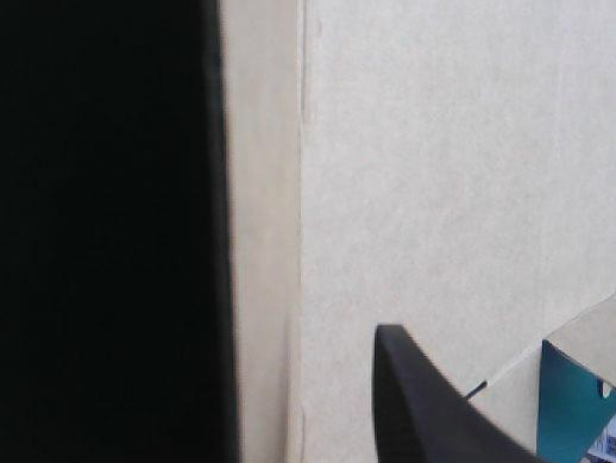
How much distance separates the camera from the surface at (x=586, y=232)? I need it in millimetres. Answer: 325 millimetres
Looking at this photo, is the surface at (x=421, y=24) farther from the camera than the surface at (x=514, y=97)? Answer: Nope
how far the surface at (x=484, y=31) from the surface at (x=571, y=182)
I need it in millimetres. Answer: 120 millimetres
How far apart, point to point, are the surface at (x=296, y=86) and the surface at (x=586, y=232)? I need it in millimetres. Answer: 240 millimetres
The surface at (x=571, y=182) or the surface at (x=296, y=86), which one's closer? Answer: The surface at (x=296, y=86)
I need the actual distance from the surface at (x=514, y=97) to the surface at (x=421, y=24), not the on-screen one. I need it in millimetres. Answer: 74 millimetres
